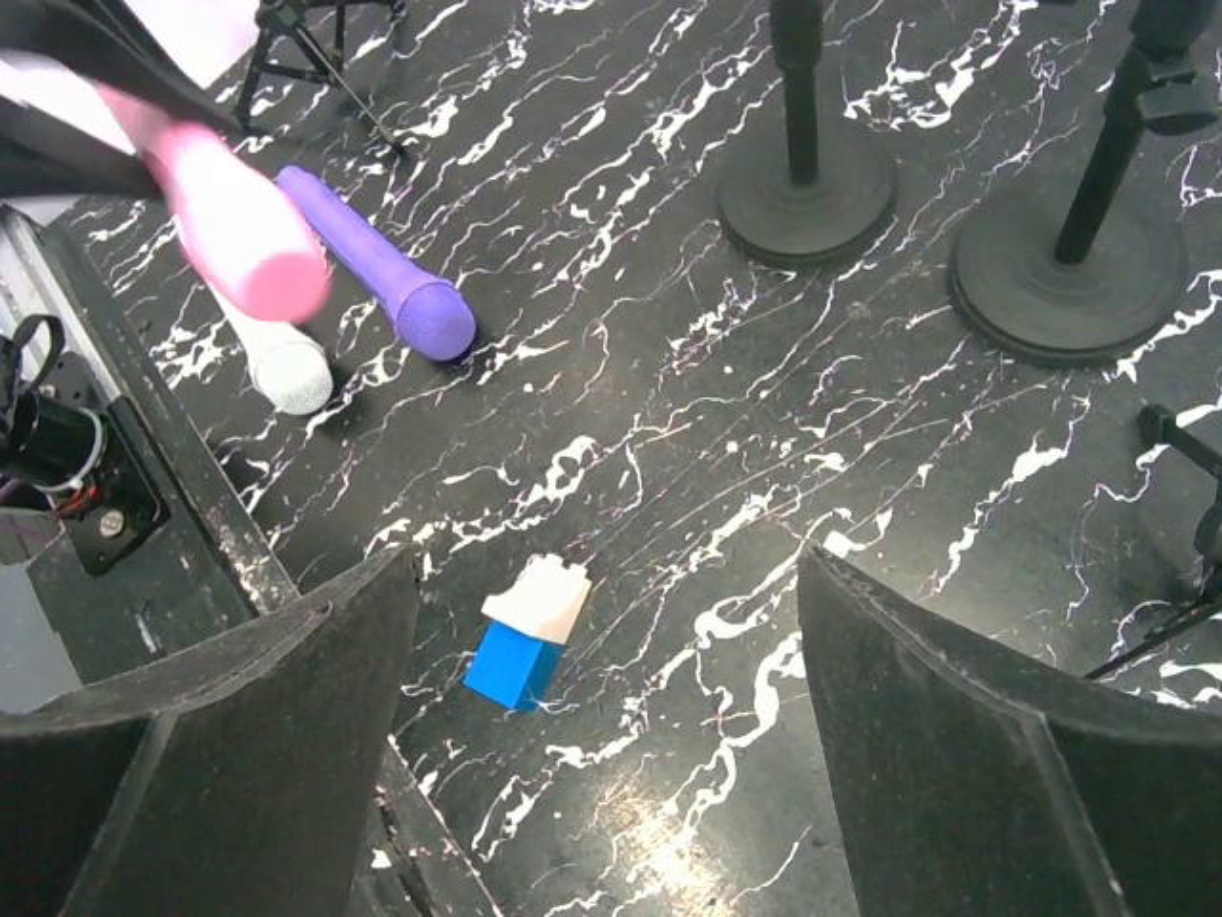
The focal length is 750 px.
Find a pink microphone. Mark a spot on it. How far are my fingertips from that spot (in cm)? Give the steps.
Where the fingertips would meet: pixel (604, 566), depth ≈ 14.9 cm
Pink microphone: pixel (249, 239), depth ≈ 27.1 cm
Forward = object depth - fingertip depth = 27.1 - 14.9 = 12.2 cm
Right of the fingertips ≈ -13.1 cm
Down from the fingertips ≈ -10.2 cm
Distance = √(forward² + right² + down²) = √(12.2² + (-13.1)² + (-10.2)²) = 20.6 cm
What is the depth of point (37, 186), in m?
0.271
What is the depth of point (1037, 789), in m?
0.065
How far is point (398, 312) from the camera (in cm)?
46.7
